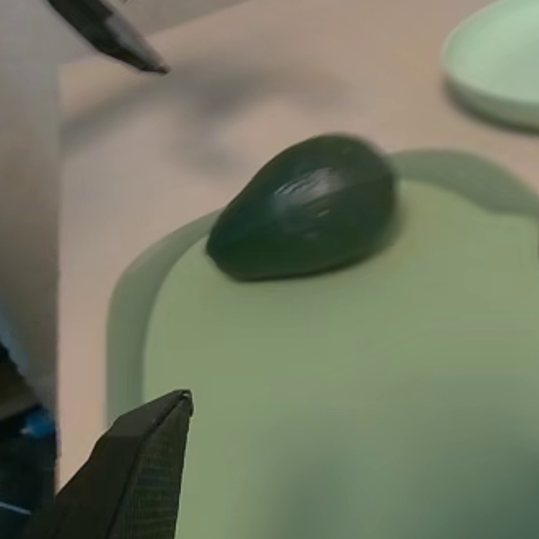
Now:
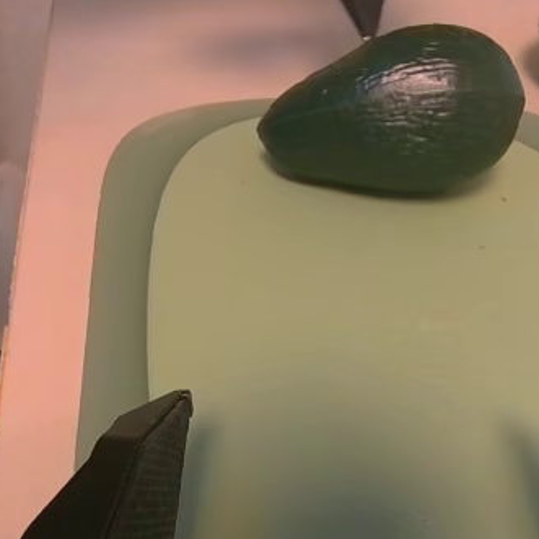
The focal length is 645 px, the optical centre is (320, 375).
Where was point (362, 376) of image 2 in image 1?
[297, 437]
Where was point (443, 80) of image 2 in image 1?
[319, 186]
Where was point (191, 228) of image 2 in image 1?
[172, 347]
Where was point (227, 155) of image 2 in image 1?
[194, 274]
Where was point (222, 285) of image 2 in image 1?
[196, 389]
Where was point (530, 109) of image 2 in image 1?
[442, 142]
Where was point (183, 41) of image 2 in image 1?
[157, 171]
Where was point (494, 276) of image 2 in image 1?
[398, 323]
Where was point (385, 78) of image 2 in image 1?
[280, 195]
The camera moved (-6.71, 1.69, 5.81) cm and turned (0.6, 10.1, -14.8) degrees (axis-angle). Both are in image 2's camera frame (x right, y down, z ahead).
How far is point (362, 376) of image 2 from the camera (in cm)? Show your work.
In image 1: (297, 437)
Lens distortion: small
Without the rotation = (297, 437) rotated by (-0.6, -10.1, 14.8) degrees = (166, 422)
Shift in x = 166 - 362 = -196 px
Pixels from centre = 166 - 320 = -154 px
Depth = (focal length × move right - pixels from centre × move ahead) / shift = (645 × (-6.71) - (-154) × 5.81) / (-196) = (-4327.95 - (-894.74)) / (-196) = -3433.21 / (-196) = 17.5 cm
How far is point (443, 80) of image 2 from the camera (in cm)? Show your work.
In image 1: (319, 186)
Lens distortion: small
Without the rotation = (319, 186) rotated by (-0.6, -10.1, 14.8) degrees = (254, 183)
Shift in x = 254 - 443 = -189 px
Pixels from centre = 254 - 320 = -66 px
Depth = (focal length × move right - pixels from centre × move ahead) / shift = (645 × (-6.71) - (-66) × 5.81) / (-189) = (-4327.95 - (-383.46)) / (-189) = -3944.49 / (-189) = 20.9 cm
